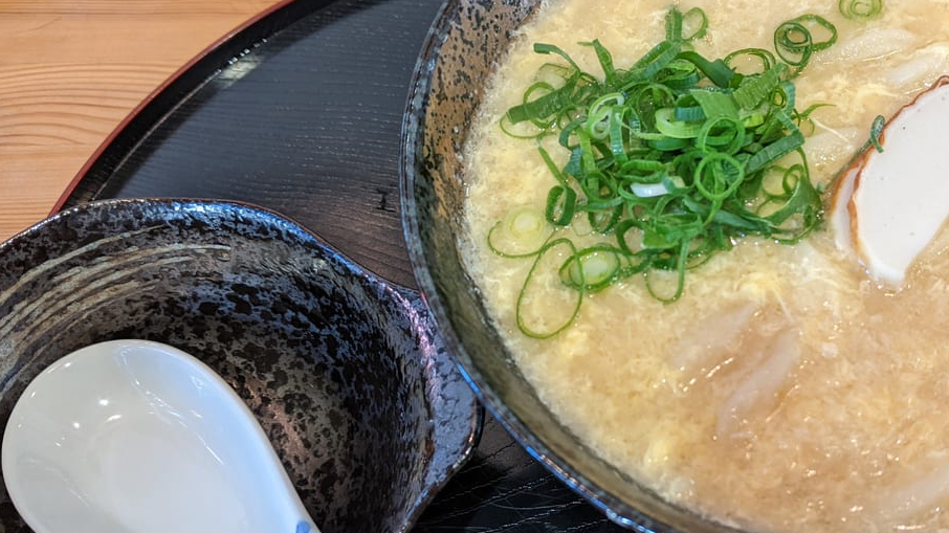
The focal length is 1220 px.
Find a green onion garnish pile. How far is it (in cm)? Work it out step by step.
Pixel: (663, 161)
Edge pixels: (505, 256), (880, 5)
Apparent span = √((880 - 505)² + (256 - 5)²) = 451 px
Real span ≈ 10.0 cm
Depth = focal length × real span / apparent span = 1220 × 10.0 / 451 = 27.1 cm
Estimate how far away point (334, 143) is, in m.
0.315
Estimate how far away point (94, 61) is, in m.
0.365
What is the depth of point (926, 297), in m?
0.261
